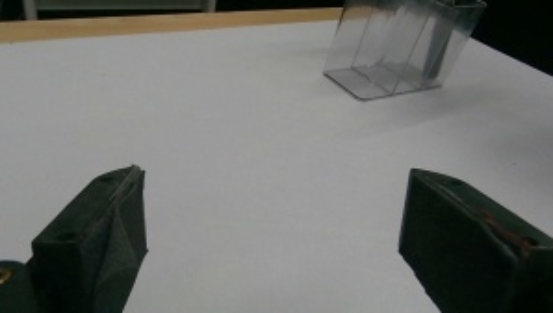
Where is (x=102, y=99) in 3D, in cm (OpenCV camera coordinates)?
(-13.3, -4.4, 29.7)

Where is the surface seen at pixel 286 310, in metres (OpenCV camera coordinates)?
(0.005, 0.074, 0.192)

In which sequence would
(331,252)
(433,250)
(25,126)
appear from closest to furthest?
(433,250)
(331,252)
(25,126)

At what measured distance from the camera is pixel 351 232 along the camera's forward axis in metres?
0.246

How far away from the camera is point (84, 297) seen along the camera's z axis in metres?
0.064

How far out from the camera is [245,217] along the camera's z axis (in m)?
0.235

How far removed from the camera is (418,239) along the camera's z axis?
0.098 metres

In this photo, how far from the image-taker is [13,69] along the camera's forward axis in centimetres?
30.3

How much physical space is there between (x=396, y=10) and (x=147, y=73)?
212 millimetres

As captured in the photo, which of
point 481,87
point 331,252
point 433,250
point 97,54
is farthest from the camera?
point 481,87

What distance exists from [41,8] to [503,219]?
176.2 centimetres

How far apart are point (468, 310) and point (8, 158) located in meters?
0.248

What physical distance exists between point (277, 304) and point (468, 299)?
0.126 metres

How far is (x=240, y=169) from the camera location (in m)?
0.269

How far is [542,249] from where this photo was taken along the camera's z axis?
0.228ft

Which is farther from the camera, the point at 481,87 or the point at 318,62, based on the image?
the point at 481,87

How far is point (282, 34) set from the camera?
0.489m

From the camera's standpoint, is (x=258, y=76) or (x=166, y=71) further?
(x=258, y=76)

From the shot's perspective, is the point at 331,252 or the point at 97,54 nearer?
the point at 331,252

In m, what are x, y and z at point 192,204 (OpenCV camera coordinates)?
(-0.050, 0.029, 0.233)

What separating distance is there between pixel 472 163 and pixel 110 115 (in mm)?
285

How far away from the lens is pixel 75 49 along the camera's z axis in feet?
1.150

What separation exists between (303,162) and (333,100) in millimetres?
105
